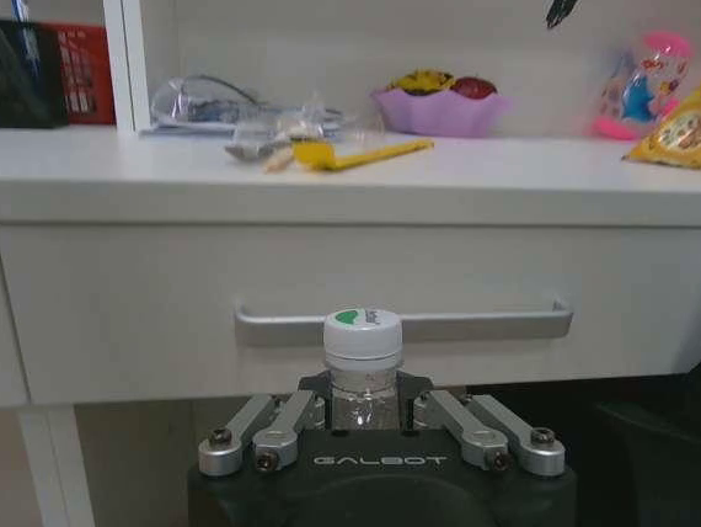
Relative to the camera, the point at (679, 371) is deeper than the point at (185, 379) by 0.079 m.
A straight line from the point at (495, 249) to the point at (185, 379) would be 0.228 m long.
The Euclidean distance from the point at (679, 371) to the point at (306, 74) measures 0.595 m.
Between the point at (604, 12) and the point at (392, 192), the distance is 0.687 m.
The point at (392, 192) is at a depth of 0.305 m.
Looking through the camera, the point at (604, 12) is about 0.767 m away.
